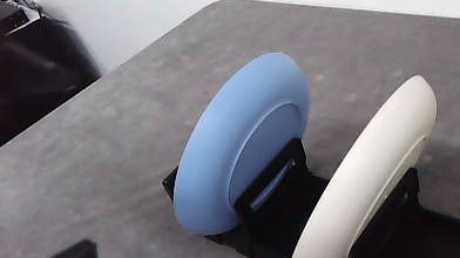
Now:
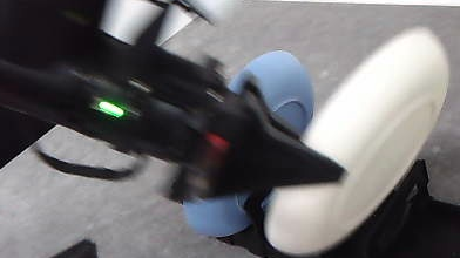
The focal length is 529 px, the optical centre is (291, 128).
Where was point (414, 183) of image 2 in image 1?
[405, 192]
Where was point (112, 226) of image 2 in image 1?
[99, 219]
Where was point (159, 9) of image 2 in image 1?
moved
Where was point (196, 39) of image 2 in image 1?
[193, 36]
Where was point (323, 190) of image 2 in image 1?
moved
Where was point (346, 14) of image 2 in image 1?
[344, 20]
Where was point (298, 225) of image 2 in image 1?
moved
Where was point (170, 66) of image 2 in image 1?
moved
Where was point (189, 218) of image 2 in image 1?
[179, 215]
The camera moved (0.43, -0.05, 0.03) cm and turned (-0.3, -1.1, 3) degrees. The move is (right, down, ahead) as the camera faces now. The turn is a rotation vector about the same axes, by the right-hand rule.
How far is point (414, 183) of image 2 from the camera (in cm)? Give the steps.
Match in image 1: (405, 192)
Lens distortion: small
With the camera's turn undone = (405, 192) rotated by (0.3, 1.1, -3) degrees = (419, 183)
Shift in x = 419 − 414 = 5 px, too small to triangulate
Depth by eye ≈ 47.9 cm
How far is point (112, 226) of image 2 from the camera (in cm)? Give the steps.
Match in image 1: (99, 219)
Lens distortion: small
With the camera's turn undone = (99, 219) rotated by (0.3, 1.1, -3) degrees = (115, 225)
Shift in x = 115 − 112 = 3 px, too small to triangulate
Depth by eye ≈ 67.5 cm
